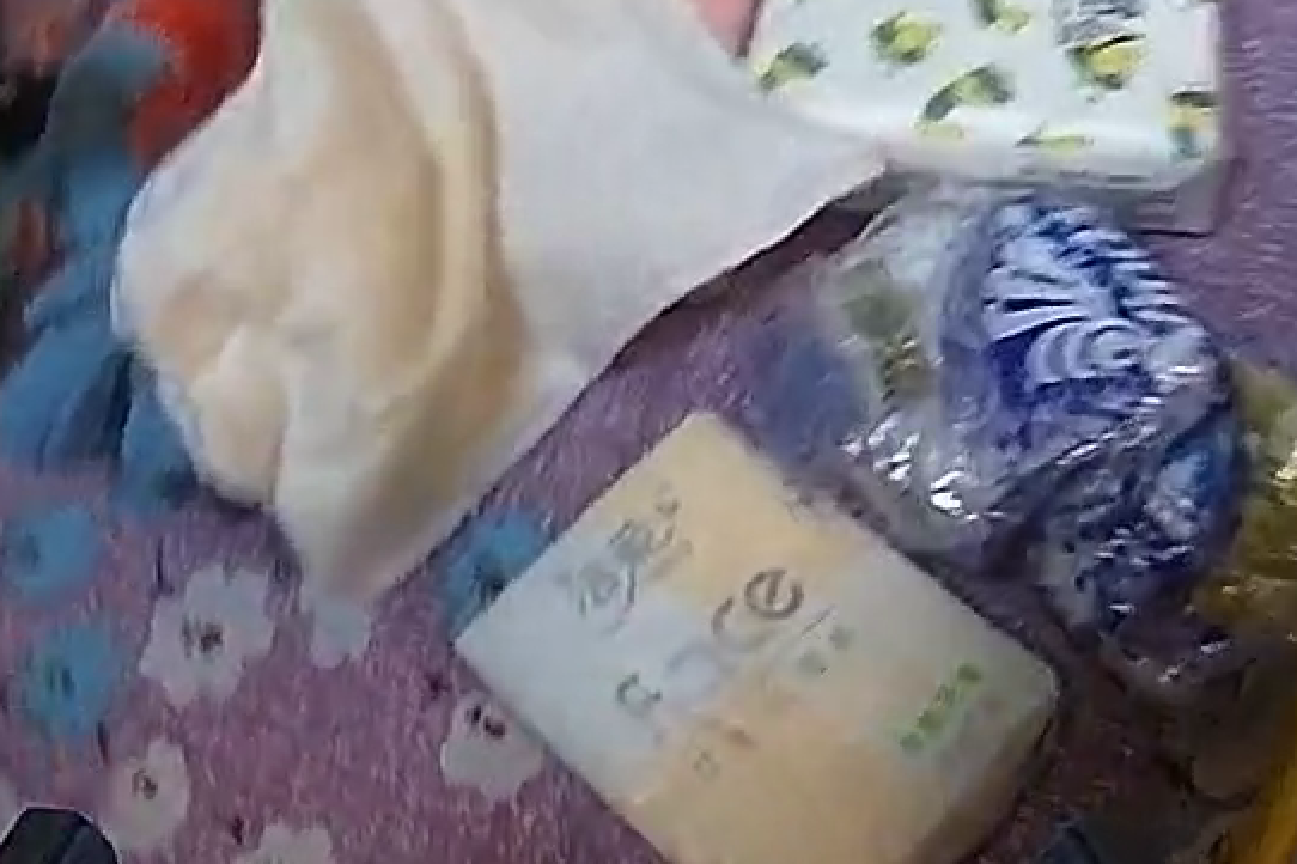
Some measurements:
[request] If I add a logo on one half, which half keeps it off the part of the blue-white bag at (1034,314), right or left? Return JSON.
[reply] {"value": "left"}
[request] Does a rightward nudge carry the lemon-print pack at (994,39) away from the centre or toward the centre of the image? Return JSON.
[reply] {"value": "away from the centre"}
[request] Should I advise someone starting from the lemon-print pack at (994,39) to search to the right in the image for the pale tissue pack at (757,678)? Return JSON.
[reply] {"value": "no"}
